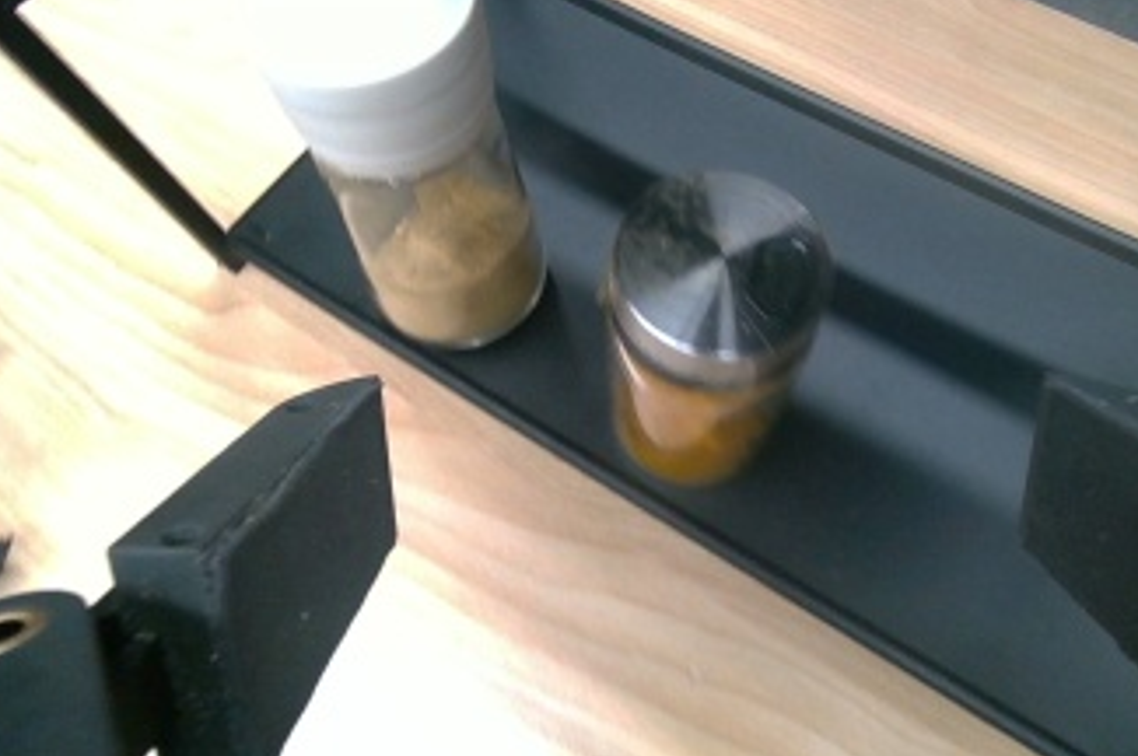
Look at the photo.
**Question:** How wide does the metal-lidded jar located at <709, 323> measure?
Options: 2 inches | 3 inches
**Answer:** 2 inches

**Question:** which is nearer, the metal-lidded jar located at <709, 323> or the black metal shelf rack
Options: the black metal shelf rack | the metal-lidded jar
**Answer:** the metal-lidded jar

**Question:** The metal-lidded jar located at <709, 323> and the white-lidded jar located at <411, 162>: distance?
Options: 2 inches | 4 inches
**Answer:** 4 inches

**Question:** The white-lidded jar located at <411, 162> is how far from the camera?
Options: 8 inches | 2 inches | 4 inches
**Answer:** 8 inches

